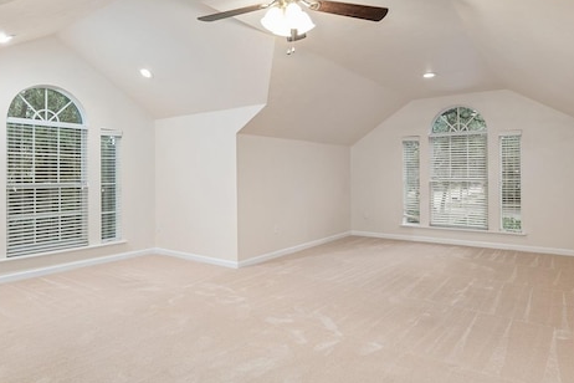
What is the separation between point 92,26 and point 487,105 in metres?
6.11

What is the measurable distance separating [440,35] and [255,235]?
3635 mm

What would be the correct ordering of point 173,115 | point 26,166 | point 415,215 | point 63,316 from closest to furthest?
point 63,316 < point 26,166 < point 173,115 < point 415,215

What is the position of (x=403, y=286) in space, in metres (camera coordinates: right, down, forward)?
(1.37, 1.11, 4.37)

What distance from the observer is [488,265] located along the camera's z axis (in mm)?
5225

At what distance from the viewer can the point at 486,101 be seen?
6225mm

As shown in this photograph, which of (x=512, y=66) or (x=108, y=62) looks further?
(x=108, y=62)

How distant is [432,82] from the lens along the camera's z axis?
5467 mm

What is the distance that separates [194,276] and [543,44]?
4488mm

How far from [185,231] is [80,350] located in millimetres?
3150

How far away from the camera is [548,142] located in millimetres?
5750

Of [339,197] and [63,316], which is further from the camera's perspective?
[339,197]

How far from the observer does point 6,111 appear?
15.4 ft

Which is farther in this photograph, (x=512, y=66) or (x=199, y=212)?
(x=199, y=212)

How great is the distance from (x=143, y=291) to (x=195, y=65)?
9.14 feet

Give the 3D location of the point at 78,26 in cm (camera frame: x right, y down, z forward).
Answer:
(-260, -206, 457)

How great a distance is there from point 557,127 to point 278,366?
5.72 metres

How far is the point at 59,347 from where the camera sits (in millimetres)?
2967

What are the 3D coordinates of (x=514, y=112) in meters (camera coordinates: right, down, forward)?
(3.79, -1.32, 5.99)

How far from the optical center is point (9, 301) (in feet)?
13.3

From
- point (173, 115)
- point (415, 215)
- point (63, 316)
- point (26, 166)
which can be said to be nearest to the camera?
point (63, 316)

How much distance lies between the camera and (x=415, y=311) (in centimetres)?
360

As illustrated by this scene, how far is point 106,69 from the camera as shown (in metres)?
5.40
